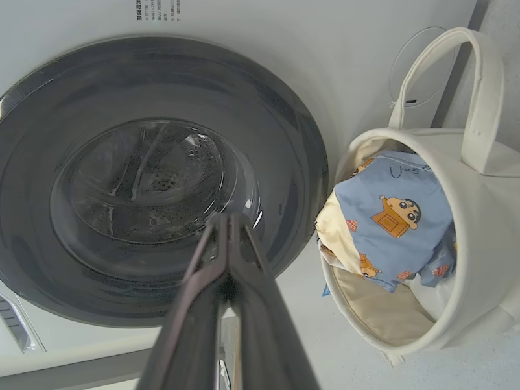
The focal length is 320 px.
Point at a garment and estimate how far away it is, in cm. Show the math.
Pixel: (391, 202)
Endpoints: (354, 176), (435, 283)
Size in pixels = √((435 - 354)² + (283 - 176)²) = 134 px
Real size ≈ 17.0 cm
Depth = focal length × real size / size in pixels = 320 × 17.0 / 134 = 40.6 cm
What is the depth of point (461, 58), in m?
0.456
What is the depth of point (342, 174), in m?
0.473
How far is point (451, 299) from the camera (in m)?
0.305
